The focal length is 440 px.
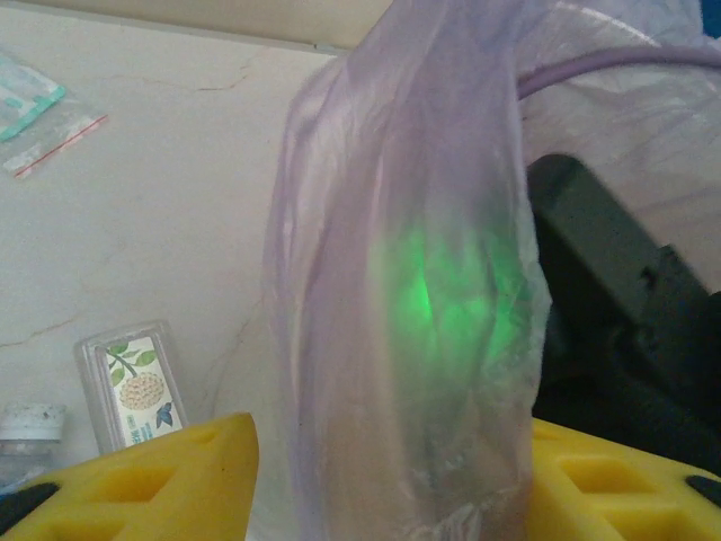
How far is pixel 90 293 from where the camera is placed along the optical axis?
0.323 metres

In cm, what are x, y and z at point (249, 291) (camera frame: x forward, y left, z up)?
(37.8, 9.5, -1.8)

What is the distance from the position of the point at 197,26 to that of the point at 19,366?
0.380 meters

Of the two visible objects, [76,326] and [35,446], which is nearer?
[35,446]

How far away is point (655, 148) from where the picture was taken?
209 millimetres

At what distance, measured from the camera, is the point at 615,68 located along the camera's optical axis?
0.180 metres

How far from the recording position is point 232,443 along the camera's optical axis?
0.079 metres

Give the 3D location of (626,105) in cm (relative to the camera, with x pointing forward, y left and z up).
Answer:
(19.9, -12.1, 7.5)

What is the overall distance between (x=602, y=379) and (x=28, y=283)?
13.91 inches

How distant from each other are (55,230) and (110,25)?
21.5cm

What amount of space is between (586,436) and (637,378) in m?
0.060

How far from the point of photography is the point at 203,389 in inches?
13.15

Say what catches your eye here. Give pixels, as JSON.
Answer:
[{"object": "pink bag", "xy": [394, 282]}]

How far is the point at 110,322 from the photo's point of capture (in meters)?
0.322

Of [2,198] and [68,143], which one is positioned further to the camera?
[68,143]

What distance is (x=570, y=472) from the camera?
7.0cm

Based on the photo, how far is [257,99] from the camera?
454 millimetres

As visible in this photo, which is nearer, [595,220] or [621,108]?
[595,220]
